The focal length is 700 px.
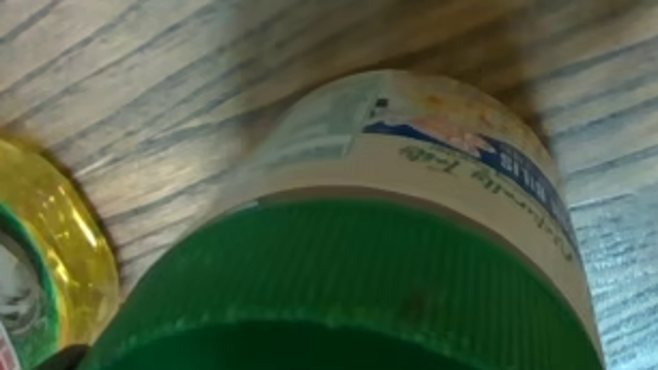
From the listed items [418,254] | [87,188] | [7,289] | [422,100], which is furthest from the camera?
[87,188]

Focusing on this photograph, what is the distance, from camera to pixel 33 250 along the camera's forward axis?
0.149 meters

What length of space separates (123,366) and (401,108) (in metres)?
0.059

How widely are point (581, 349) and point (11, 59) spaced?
0.132 m

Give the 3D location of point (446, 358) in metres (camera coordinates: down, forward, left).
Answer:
(0.015, 0.062, -0.011)

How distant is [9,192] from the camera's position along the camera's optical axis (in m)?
0.151

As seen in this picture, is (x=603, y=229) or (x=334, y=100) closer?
(x=334, y=100)

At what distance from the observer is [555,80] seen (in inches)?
5.23

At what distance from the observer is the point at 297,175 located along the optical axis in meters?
0.088

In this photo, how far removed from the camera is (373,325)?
0.205 ft

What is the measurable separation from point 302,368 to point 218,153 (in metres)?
0.095

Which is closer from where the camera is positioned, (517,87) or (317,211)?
(317,211)

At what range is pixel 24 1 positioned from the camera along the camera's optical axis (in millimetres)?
149

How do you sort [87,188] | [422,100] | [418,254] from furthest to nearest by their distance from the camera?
[87,188], [422,100], [418,254]

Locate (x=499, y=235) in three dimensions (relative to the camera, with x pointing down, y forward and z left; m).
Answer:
(0.006, 0.083, -0.021)

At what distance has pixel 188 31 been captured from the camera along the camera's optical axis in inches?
5.69

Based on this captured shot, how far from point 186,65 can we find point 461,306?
0.098m

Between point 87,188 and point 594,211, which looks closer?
point 594,211

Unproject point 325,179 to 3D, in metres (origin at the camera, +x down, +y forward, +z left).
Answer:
(-0.001, 0.085, 0.000)

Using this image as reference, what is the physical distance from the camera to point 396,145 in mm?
95

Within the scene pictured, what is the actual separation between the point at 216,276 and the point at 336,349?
0.015 meters

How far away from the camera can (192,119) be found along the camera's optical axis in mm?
152

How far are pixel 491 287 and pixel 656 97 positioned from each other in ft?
0.260
